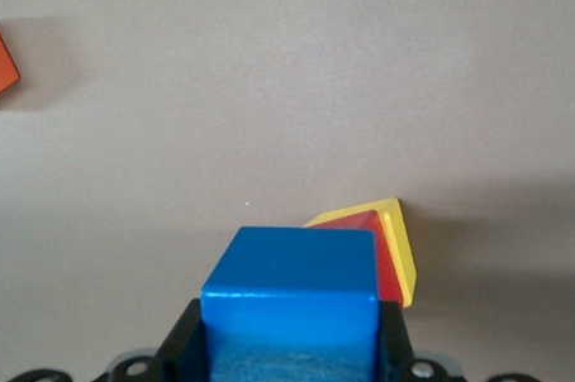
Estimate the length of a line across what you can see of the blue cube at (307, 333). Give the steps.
True size ≈ 4.8 cm
Edge pixels: (206, 331), (378, 335)
Size in pixels = √((378 - 206)² + (335 - 331)²) = 172 px
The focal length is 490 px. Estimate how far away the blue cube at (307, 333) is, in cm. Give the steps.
Distance = focal length · true size / size in pixels = 490 · 4.8 / 172 = 13.7 cm
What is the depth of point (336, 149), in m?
0.297
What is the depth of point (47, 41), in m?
0.341
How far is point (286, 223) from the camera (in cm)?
30.7
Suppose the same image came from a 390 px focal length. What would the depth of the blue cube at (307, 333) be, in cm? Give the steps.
Distance = focal length · true size / size in pixels = 390 · 4.8 / 172 = 10.9 cm
